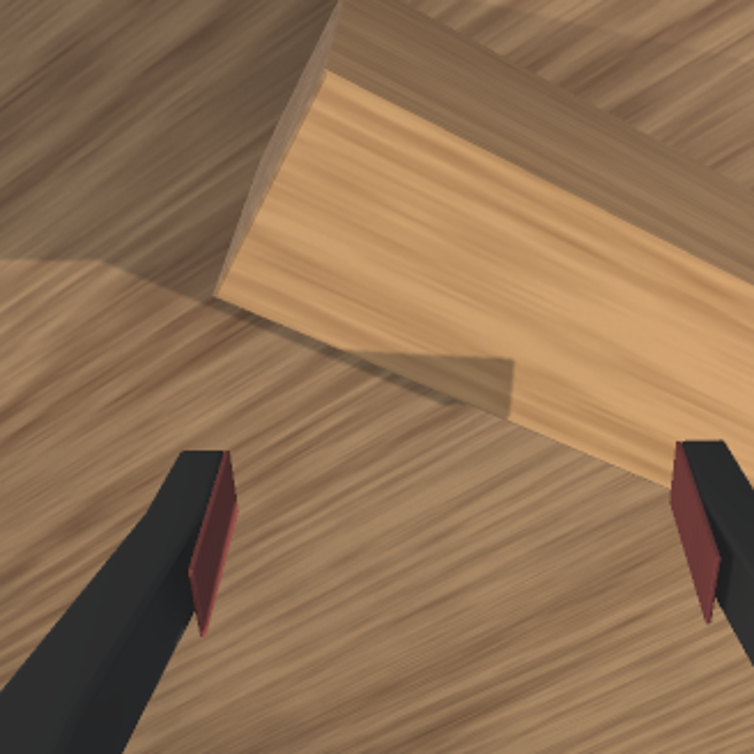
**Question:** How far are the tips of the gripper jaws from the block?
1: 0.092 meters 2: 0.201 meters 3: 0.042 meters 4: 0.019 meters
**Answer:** 3

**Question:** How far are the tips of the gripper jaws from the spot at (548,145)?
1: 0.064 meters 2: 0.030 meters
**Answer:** 1

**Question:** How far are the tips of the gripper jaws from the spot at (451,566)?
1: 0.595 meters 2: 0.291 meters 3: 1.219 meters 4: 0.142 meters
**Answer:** 4

